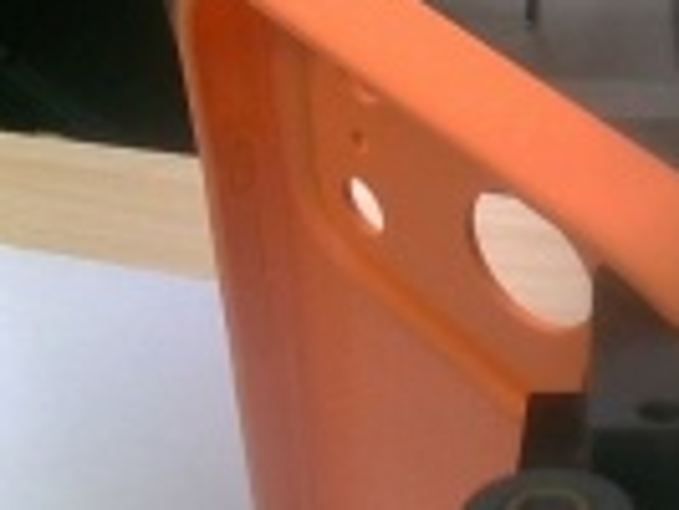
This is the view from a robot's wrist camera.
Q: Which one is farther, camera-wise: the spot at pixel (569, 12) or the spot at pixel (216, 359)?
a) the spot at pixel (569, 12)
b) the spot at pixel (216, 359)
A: a)
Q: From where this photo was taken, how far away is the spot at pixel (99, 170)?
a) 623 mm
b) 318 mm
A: a)
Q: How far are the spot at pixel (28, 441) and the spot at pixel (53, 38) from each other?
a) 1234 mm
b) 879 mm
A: a)
